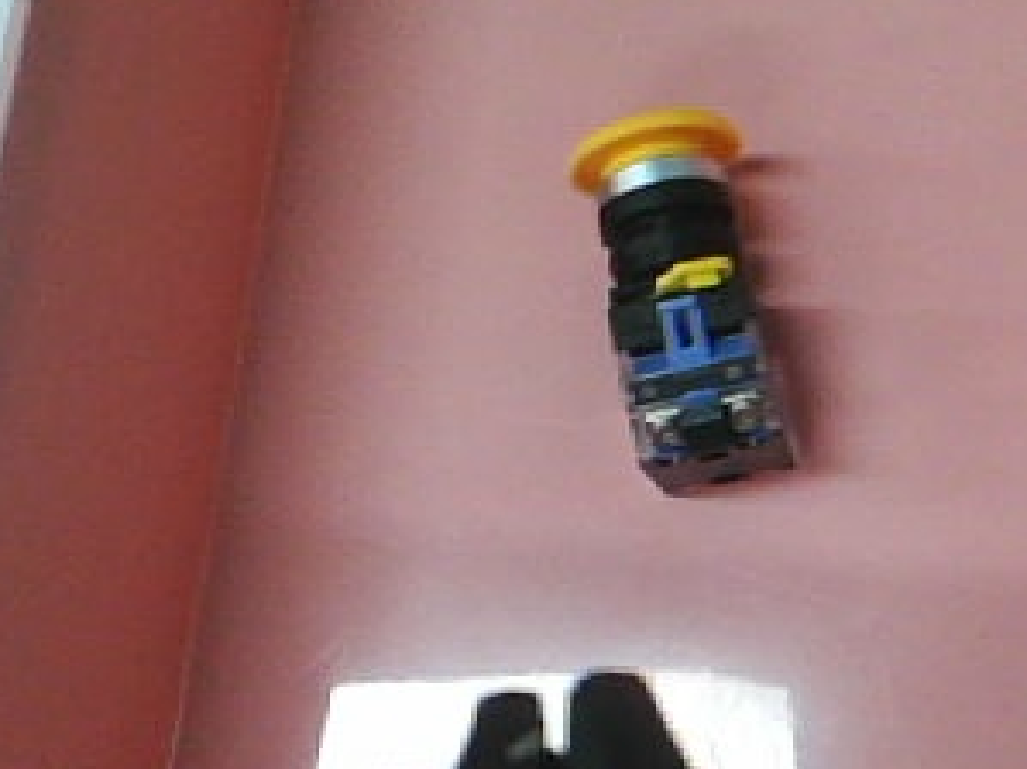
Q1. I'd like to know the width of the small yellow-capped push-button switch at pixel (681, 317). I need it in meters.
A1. 0.03

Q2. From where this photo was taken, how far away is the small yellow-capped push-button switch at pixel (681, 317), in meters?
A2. 0.32

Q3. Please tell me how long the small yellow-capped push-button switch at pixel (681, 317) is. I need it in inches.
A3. 3

